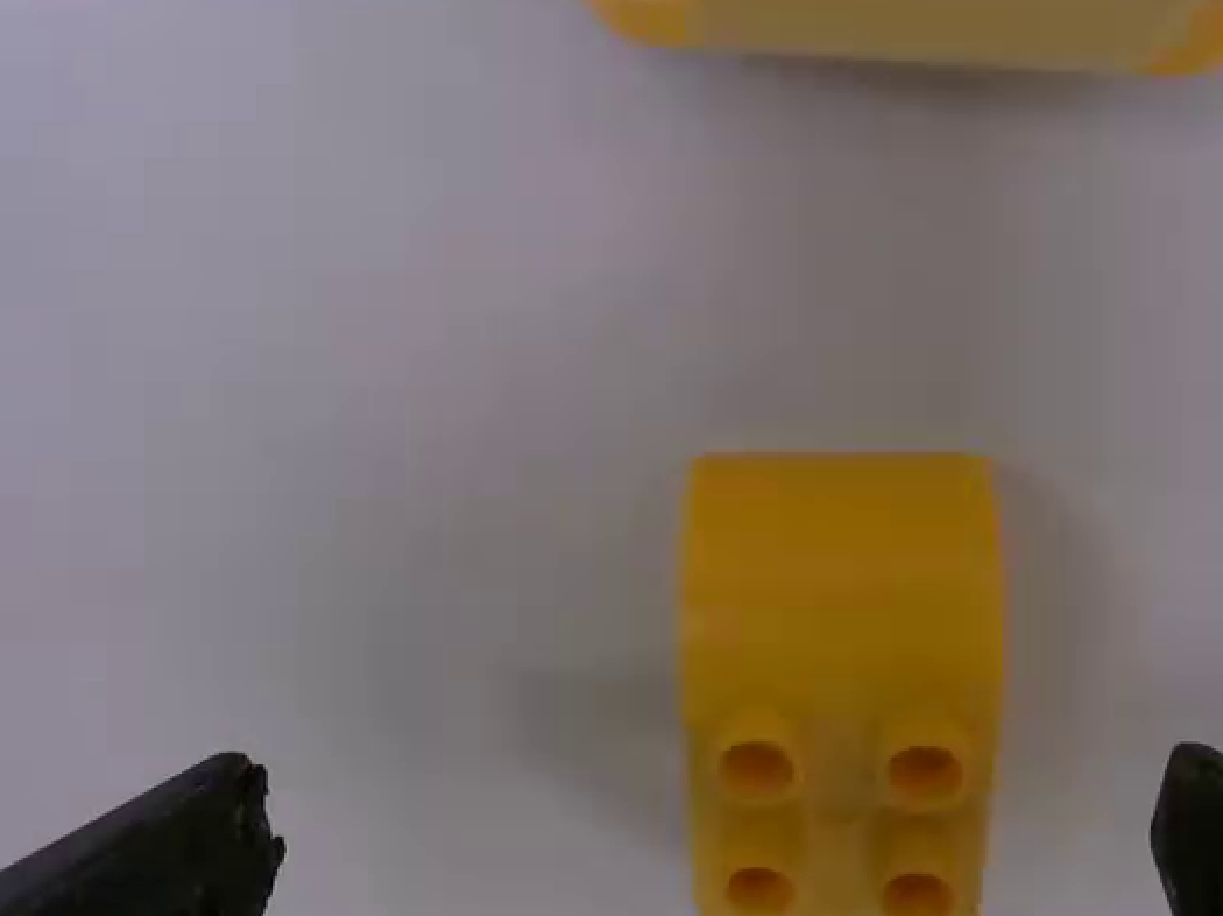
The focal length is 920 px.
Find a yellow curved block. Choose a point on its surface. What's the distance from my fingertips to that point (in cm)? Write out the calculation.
Where the fingertips would meet: at (713, 802), depth ≈ 9.5 cm
Yellow curved block: at (842, 693), depth ≈ 8.5 cm
Forward = object depth - fingertip depth = 8.5 - 9.5 = -1.0 cm
Right of the fingertips ≈ 1.2 cm
Down from the fingertips ≈ -1.4 cm
Distance = √(forward² + right² + down²) = √((-1.0)² + 1.2² + (-1.4)²) = 2.1 cm
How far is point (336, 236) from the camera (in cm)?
9.8
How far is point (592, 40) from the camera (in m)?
0.087
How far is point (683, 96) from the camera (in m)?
0.088
